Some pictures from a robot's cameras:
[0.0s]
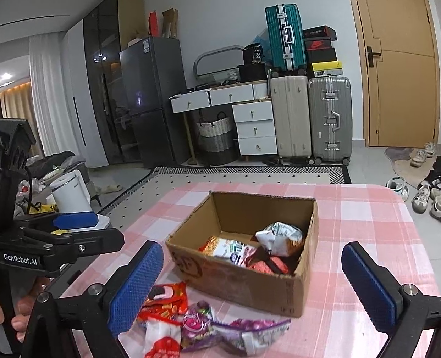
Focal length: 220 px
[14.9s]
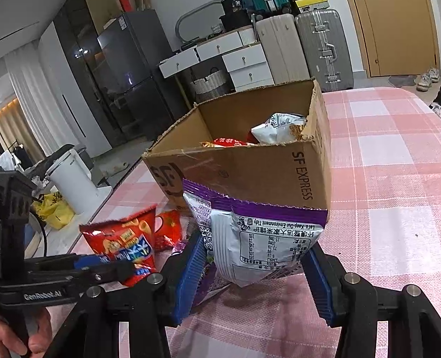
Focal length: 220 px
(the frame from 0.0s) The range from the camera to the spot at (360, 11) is fifty-five inches.
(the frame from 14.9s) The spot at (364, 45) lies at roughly sixty-one inches from the camera.
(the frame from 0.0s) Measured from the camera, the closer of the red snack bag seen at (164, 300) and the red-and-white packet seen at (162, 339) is the red-and-white packet.
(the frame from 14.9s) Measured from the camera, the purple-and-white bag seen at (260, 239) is four inches away.
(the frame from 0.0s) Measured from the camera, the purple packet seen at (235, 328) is seven inches away.
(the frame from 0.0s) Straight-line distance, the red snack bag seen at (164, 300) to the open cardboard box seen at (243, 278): five inches.
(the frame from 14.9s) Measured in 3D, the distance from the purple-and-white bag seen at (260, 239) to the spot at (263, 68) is seventy-four inches.
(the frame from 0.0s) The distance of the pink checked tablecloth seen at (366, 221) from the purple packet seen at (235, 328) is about thirteen inches.
